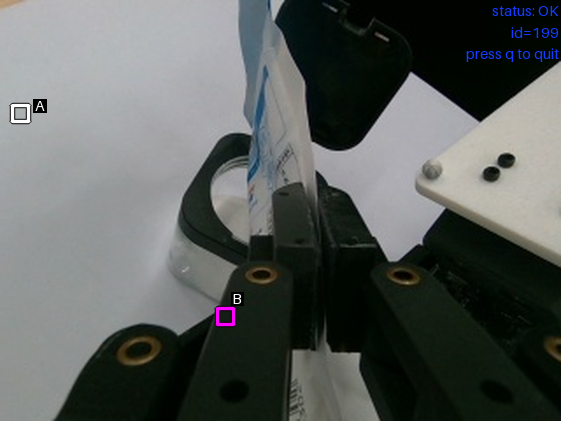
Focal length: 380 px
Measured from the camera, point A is 27.2 centimeters away.
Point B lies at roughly 6.2 centimeters from the camera.
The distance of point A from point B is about 29.1 centimeters.
